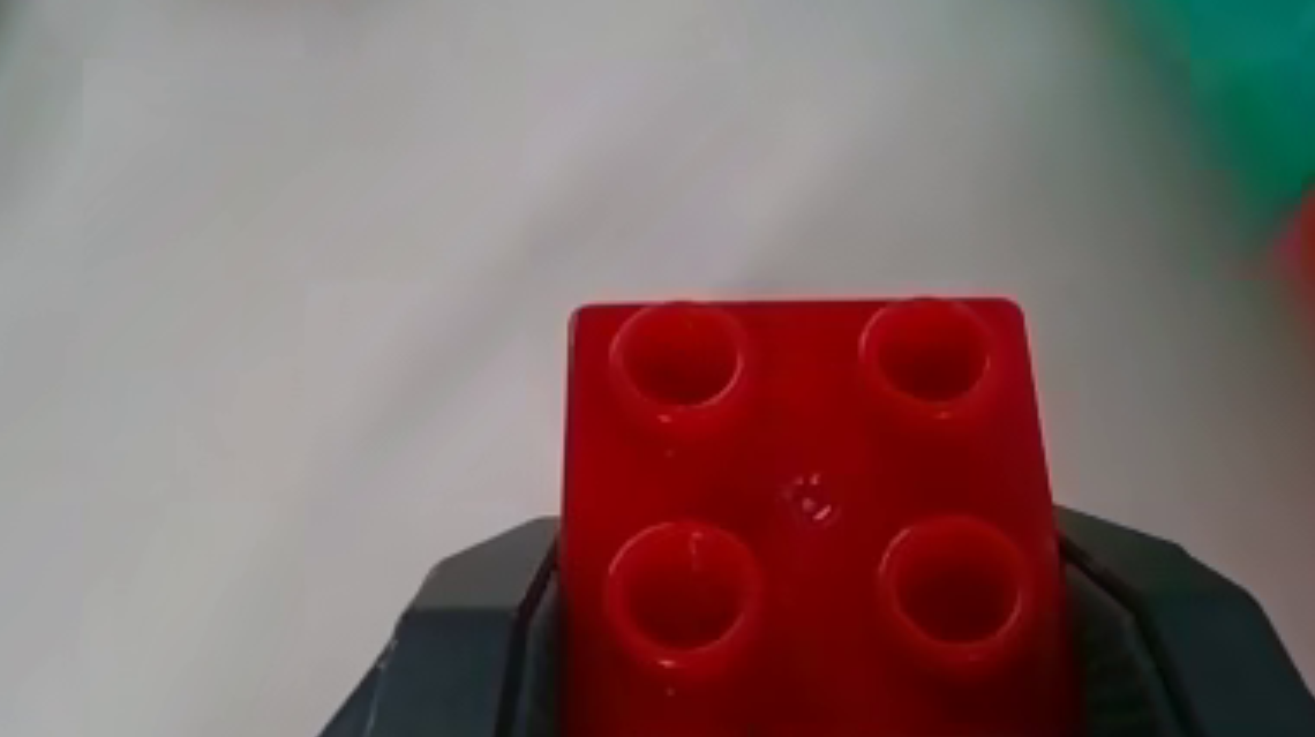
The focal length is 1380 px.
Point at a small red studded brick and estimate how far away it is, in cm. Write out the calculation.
Pixel: (814, 544)
Edges: (558, 563), (1056, 554)
Size in the image = sqrt((1056 - 558)^2 + (563 - 554)^2) = 498 px
True size ≈ 3.1 cm
Distance from the camera = focal length * true size / size in the image = 1380 * 3.1 / 498 = 8.6 cm
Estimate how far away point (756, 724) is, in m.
0.080
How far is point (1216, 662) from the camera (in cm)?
7.1
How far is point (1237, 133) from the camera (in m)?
0.129
